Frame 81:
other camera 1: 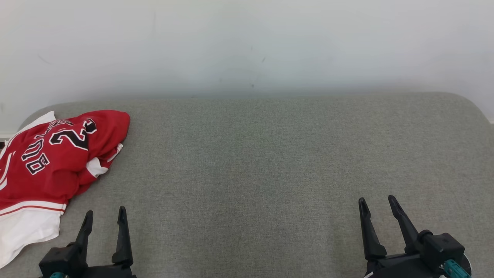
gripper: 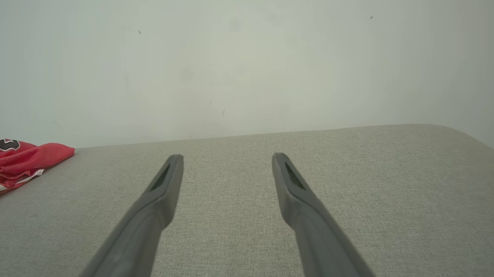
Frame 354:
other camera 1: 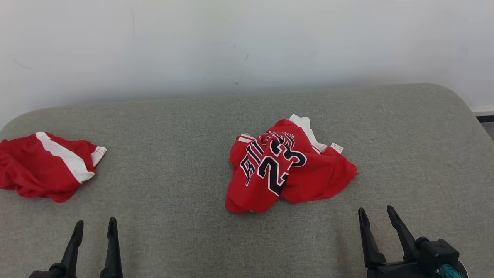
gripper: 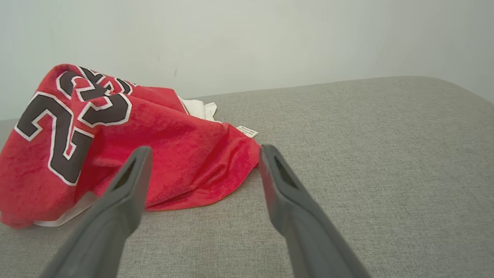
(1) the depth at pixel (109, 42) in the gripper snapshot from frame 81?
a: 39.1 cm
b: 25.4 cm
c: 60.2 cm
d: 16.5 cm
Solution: c
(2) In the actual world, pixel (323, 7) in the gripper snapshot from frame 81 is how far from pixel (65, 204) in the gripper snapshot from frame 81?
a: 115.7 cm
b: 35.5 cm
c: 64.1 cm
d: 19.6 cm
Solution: c
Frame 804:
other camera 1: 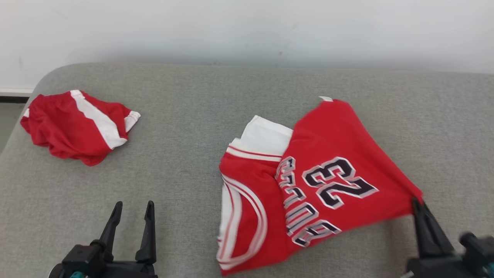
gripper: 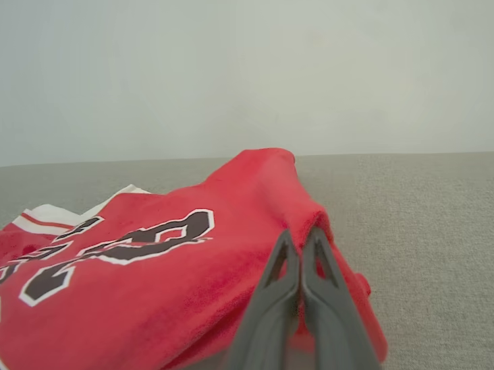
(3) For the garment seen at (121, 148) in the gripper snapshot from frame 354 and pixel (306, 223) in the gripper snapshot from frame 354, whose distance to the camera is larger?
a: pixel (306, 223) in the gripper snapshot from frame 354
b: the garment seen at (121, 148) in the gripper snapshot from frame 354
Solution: b
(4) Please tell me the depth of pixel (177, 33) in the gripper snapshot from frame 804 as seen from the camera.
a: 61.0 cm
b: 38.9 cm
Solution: a
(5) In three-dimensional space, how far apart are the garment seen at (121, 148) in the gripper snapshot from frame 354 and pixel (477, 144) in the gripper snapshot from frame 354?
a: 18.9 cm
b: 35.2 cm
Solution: b
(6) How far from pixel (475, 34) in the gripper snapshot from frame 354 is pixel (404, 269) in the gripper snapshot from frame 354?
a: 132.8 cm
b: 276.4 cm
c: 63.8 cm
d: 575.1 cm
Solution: c
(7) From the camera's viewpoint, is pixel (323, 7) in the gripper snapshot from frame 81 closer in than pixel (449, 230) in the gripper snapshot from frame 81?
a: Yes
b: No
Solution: b
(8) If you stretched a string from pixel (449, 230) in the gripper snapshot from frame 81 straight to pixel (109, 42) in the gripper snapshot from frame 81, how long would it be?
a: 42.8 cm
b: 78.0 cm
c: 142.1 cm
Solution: b
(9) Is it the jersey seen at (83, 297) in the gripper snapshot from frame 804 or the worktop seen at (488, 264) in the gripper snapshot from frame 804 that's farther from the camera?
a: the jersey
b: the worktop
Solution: b
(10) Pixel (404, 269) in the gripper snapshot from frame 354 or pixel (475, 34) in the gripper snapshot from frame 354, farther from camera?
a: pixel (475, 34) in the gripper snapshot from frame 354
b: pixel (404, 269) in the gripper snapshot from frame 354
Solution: a
